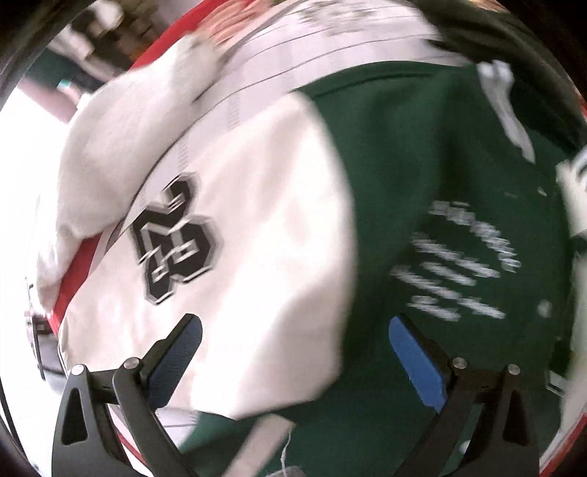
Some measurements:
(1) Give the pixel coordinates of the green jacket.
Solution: column 422, row 165
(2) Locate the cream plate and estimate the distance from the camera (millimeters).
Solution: cream plate not found
